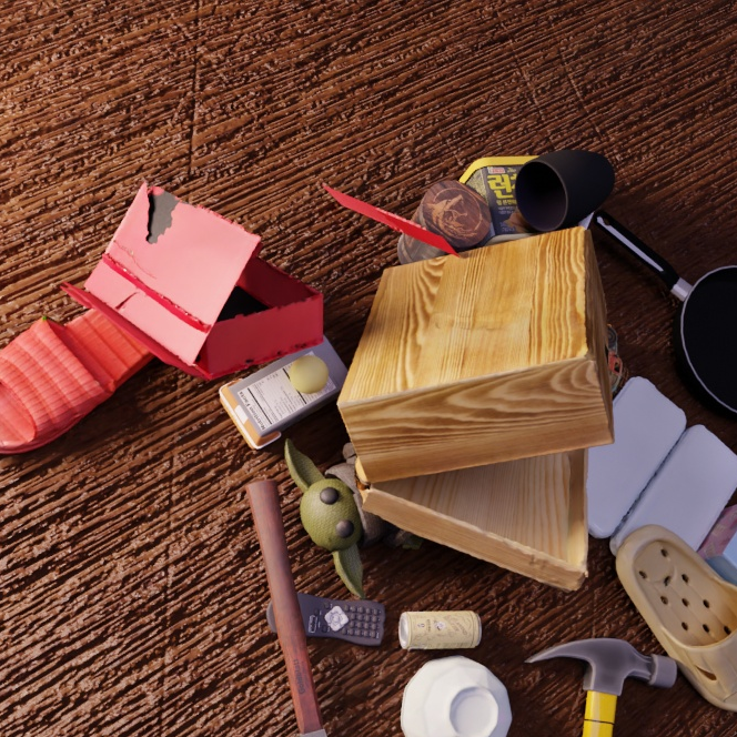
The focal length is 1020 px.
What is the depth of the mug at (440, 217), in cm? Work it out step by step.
Endpoints: (399, 237), (491, 236)
Physical span ≈ 10.5 cm
Apparent span = √((491 − 399)² + (237 − 236)²) = 92 px
Depth = focal length × physical span ÷ apparent span = 1020 × 10.5 ÷ 92 = 116.4 cm
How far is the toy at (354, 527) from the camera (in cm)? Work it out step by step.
Endpoints: (287, 439), (363, 598)
Physical span ≈ 18.4 cm
Apparent span = √((363 − 287)² + (598 − 439)²) = 176 px
Depth = focal length × physical span ÷ apparent span = 1020 × 18.4 ÷ 176 = 106.6 cm
